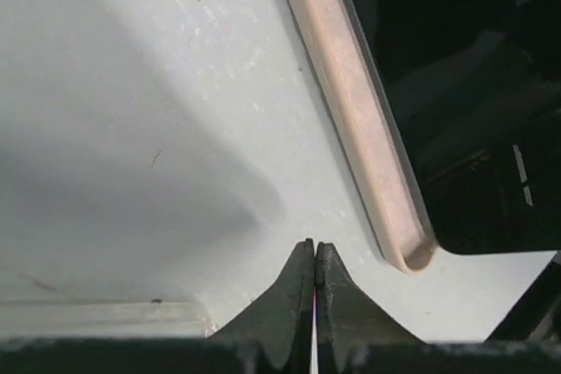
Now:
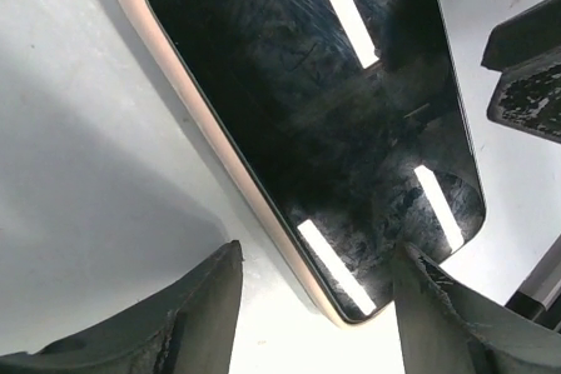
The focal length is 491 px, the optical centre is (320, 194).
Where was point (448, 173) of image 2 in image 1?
moved
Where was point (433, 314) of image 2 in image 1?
on the gripper
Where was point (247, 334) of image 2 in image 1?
hidden
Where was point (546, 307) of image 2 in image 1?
out of view
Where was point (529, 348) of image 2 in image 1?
on the gripper
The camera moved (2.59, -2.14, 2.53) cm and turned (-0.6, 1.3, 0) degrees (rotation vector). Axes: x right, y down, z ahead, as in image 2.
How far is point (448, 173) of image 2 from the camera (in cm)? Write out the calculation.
In image 1: it moved, so can't triangulate
Depth ≈ 17.6 cm
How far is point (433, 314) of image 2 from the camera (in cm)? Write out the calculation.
In image 1: it moves with the camera, so can't triangulate
Depth ≈ 9.6 cm
